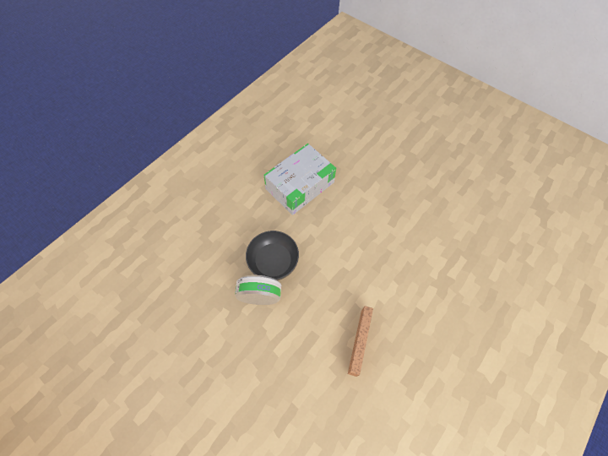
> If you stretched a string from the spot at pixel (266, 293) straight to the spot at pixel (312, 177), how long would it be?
approximately 27.6 cm
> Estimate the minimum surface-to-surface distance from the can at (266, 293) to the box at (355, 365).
approximately 15.5 cm
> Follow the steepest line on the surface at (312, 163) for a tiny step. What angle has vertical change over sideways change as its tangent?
approximately 0 deg
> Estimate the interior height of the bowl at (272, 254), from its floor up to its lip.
approximately 2.8 cm
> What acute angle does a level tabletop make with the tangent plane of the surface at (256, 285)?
approximately 1 deg
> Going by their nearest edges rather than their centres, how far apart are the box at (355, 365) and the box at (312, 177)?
approximately 25.4 cm
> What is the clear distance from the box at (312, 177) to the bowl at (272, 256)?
approximately 6.0 cm
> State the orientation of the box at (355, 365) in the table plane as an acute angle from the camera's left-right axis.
approximately 74 deg
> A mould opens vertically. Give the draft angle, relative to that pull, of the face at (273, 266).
approximately 90 deg
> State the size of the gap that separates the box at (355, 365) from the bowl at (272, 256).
approximately 15.2 cm
